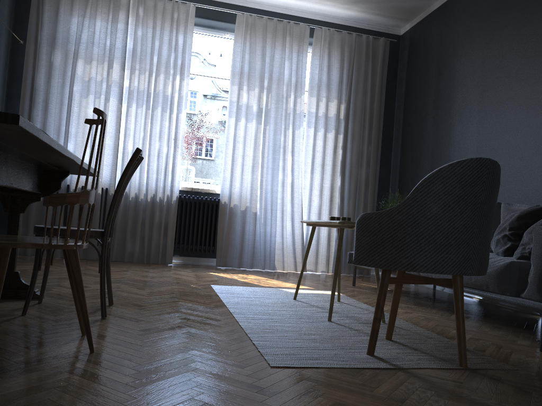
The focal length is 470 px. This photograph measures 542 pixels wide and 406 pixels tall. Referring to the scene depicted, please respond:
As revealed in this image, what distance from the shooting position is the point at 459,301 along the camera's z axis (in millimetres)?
1839

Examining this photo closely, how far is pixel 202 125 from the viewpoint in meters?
4.98

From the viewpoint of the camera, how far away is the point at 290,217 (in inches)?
204

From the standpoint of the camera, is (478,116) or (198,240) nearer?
(478,116)

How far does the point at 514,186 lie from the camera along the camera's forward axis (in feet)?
12.1

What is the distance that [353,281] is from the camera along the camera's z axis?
4.27 m

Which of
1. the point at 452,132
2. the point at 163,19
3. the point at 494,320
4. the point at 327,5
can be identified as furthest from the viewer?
the point at 327,5

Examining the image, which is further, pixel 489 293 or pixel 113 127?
pixel 113 127

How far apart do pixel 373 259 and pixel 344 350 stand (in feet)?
1.30

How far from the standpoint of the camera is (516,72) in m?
3.76

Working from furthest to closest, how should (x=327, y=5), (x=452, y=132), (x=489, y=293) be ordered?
1. (x=327, y=5)
2. (x=452, y=132)
3. (x=489, y=293)

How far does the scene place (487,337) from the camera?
7.96 feet

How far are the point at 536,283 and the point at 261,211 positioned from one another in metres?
3.18

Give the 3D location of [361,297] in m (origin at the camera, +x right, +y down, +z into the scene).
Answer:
(0.69, 0.66, 3.57)

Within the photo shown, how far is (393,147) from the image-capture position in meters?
5.70

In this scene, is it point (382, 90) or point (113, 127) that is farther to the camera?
point (382, 90)

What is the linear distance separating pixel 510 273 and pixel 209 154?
370 cm

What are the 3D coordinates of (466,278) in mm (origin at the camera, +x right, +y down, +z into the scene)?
(1106, 387, 2655)

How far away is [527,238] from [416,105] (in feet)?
10.1

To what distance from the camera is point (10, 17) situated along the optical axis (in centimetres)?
470

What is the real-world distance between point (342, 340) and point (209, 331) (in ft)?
1.94

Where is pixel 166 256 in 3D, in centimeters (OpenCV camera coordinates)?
(-108, 48, 487)

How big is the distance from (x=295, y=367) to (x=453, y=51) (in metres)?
4.07
